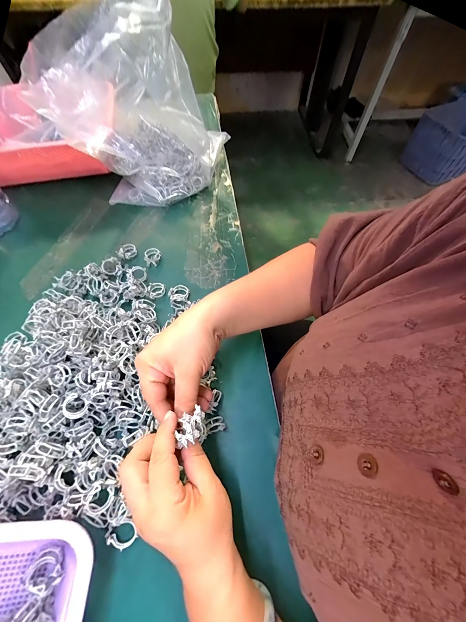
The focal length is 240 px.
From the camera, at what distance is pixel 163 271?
40.7 centimetres

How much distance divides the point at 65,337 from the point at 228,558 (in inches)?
11.05

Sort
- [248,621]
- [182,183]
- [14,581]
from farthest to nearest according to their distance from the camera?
[182,183] > [14,581] > [248,621]

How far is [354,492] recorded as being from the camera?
157 millimetres

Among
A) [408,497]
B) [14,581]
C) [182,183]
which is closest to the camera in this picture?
[408,497]

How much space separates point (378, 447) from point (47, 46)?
24.18 inches

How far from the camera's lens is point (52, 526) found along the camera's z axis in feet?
0.660

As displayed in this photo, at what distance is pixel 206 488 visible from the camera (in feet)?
0.623

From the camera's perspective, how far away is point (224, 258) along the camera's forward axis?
1.355 ft

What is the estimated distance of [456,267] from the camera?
153 mm

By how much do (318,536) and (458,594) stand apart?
7.9cm

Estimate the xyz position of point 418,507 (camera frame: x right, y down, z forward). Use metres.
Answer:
(0.109, 0.116, 0.134)

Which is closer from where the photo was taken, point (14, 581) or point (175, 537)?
point (175, 537)

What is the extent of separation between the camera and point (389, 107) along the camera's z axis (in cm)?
154.6

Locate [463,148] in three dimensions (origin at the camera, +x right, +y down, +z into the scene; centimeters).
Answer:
(140.0, -97.6, 151.6)

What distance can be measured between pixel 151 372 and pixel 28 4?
151.2cm

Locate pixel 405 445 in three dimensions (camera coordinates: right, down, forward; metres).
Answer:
(0.111, 0.087, 0.149)

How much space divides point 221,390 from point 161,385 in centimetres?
10.7

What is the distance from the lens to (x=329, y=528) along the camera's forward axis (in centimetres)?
16.0

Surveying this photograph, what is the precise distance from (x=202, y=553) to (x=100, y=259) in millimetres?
421

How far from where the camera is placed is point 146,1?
364 millimetres

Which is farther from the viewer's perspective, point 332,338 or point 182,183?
point 182,183
